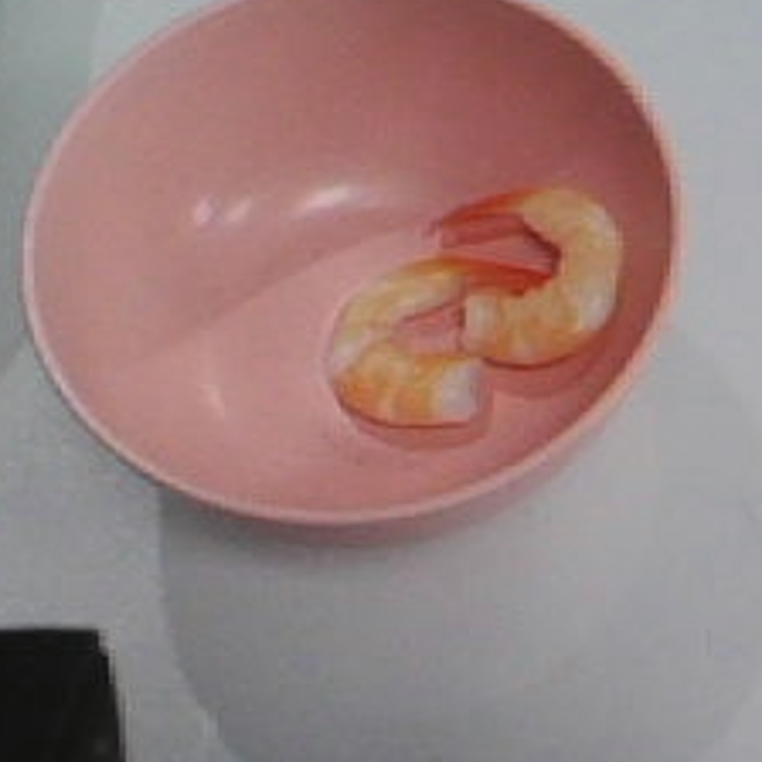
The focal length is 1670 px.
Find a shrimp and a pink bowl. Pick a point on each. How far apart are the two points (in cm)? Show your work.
Shrimp: pixel (515, 328), depth ≈ 36.6 cm
Pink bowl: pixel (273, 151), depth ≈ 38.6 cm
Offset across the image ≈ 6.8 cm
Depth offset = 38.6 - 36.6 = 2.0 cm
Total distance = √(offset across the image² + depth offset²) = √(6.8² + 2.0²) = 7.1 cm
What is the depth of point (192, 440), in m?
0.356
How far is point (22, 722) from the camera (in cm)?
9.7
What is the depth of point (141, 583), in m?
0.362
